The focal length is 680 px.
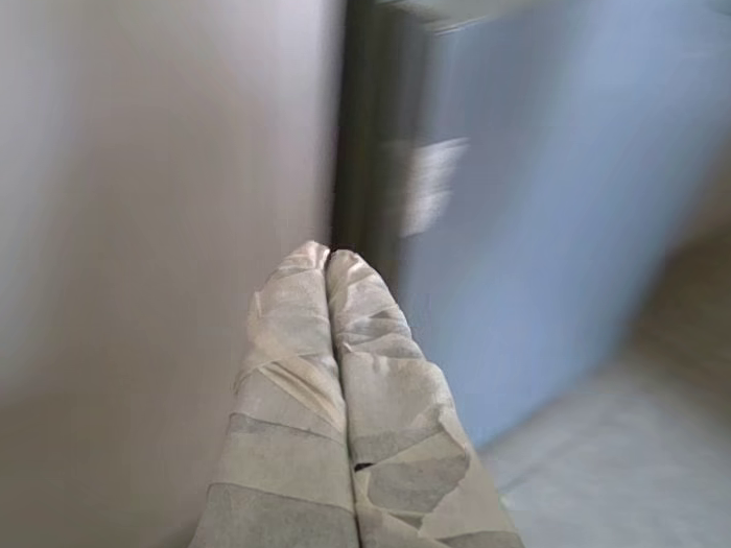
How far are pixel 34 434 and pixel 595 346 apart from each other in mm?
924

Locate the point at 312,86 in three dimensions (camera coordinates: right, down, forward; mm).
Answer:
(-45, -154, 575)

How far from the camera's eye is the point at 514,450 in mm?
1192

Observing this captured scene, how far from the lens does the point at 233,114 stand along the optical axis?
530mm

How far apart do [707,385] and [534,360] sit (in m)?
0.472

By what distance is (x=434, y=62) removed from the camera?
21.34 inches

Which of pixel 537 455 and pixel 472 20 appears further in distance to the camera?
pixel 537 455

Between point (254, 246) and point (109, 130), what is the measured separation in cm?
20.2

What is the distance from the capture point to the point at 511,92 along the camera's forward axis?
24.42 inches

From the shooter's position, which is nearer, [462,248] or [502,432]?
[462,248]

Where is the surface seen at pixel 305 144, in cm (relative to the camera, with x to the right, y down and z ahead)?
(-5.4, -11.2, 60.9)

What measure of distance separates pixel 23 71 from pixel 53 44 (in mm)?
25

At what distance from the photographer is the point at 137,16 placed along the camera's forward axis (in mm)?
431

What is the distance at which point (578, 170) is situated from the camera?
0.789m

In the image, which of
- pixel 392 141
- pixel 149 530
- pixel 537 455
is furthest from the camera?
pixel 537 455

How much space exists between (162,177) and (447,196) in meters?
0.263

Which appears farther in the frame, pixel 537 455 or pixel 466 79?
pixel 537 455

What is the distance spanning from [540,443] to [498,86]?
771mm

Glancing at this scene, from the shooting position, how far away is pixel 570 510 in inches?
44.28

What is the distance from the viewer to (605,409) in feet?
4.198

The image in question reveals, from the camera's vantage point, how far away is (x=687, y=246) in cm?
160.8

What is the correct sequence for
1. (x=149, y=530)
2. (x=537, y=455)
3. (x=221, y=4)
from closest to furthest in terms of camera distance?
(x=221, y=4) < (x=149, y=530) < (x=537, y=455)

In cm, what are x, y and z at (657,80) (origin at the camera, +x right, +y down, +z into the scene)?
(30.0, -20.1, 78.7)
